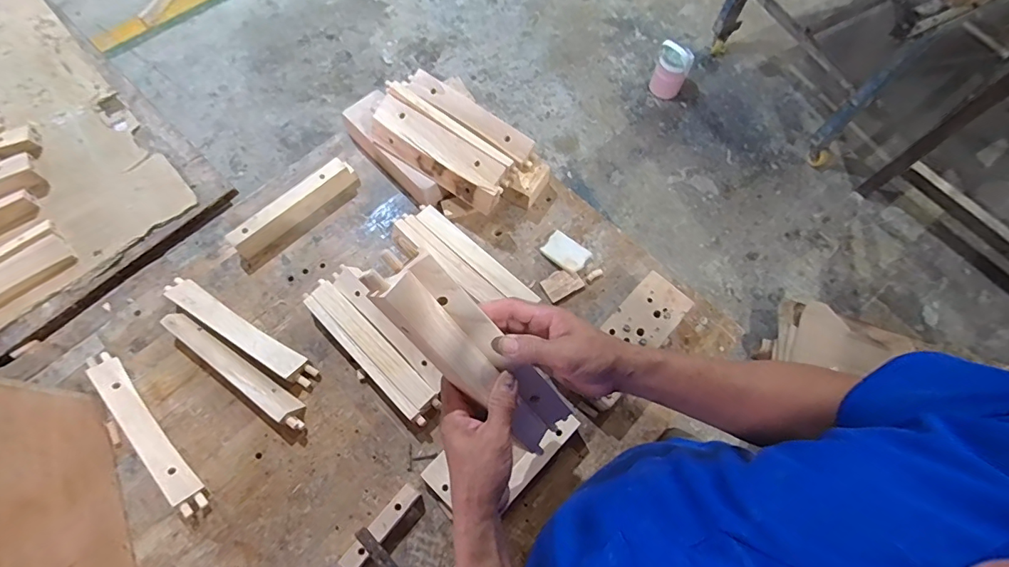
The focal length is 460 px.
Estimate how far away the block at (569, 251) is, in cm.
79.1
